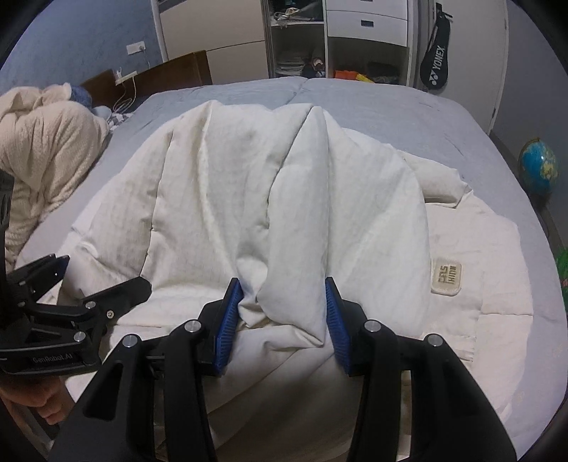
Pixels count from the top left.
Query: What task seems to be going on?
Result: Handling or folding a garment
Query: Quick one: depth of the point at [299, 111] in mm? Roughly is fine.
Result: 139
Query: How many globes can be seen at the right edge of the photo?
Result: One globe
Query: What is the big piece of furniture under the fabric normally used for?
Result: It is normally used for sleeping or resting on.
